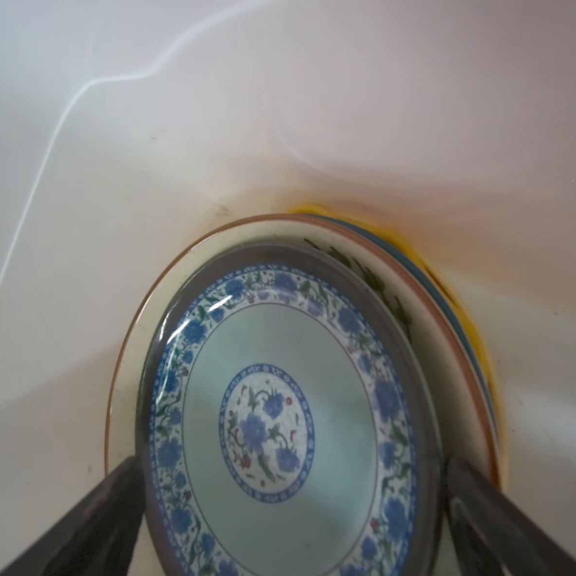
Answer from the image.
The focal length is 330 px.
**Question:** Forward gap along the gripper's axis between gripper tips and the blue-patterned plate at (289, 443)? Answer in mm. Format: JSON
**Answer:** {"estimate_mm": 37}

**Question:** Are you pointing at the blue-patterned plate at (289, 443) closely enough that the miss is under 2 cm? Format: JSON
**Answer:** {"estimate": false}

